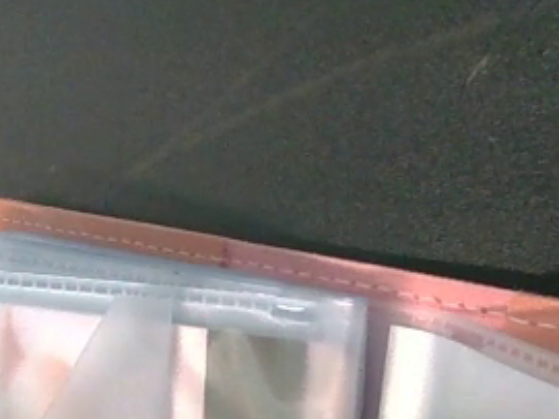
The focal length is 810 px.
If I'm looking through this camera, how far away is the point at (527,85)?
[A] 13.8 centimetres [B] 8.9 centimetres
B
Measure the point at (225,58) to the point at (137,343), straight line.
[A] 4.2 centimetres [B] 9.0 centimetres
A
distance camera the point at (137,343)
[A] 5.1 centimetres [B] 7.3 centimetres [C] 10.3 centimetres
C
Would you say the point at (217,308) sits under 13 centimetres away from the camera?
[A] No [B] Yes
B
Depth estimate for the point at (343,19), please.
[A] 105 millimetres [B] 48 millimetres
A
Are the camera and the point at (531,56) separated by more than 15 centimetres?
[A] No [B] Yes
A
